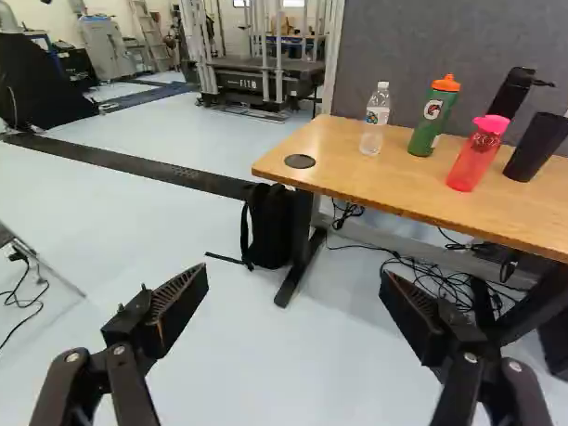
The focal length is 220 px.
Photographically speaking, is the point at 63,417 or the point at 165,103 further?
the point at 165,103

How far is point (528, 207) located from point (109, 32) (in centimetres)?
617.3

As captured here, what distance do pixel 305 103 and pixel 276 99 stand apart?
1113 millimetres

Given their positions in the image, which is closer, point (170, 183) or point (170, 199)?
point (170, 199)

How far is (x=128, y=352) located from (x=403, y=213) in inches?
20.37

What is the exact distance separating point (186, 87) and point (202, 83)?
70.24 inches

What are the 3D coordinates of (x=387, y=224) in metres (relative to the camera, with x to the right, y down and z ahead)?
(0.611, 0.065, 1.271)

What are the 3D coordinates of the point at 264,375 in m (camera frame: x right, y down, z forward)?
(-0.071, 0.588, 0.773)

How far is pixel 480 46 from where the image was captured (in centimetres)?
69.5

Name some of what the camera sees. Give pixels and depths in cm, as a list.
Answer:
- grey fabric partition [406,46]: 78.4 cm
- black metal leg [302,263]: 110.1 cm
- pale floor [265,363]: 80.5 cm
- pink lid [493,123]: 44.3 cm
- light wooden table [349,139]: 80.0 cm
- black fabric backpack [269,223]: 101.2 cm

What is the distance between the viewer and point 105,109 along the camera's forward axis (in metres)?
3.363

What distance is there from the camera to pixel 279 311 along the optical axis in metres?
0.966

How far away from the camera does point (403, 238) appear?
1.173 metres

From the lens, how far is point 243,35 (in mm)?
5852

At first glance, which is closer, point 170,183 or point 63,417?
point 63,417

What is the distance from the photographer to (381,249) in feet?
4.082

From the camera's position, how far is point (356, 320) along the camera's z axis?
3.029ft

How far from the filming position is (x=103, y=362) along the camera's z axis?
0.101m
